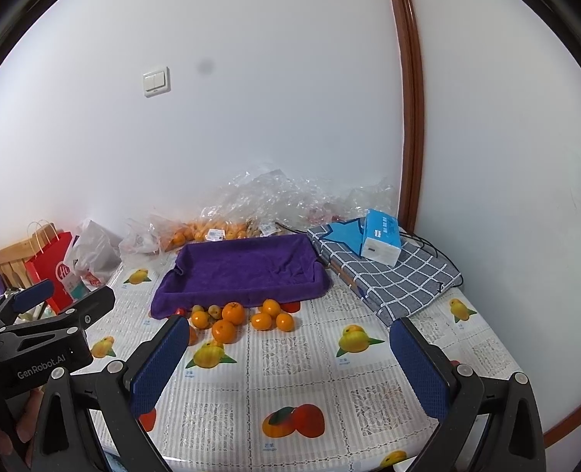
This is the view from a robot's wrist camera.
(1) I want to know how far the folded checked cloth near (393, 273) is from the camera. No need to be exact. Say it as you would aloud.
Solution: forty-nine centimetres
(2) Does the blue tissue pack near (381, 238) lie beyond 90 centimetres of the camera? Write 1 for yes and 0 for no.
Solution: 0
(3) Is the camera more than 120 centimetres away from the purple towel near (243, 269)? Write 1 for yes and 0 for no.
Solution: 0
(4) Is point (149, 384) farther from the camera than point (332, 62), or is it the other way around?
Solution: point (332, 62)
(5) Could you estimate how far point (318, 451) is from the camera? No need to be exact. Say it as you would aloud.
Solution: twenty centimetres
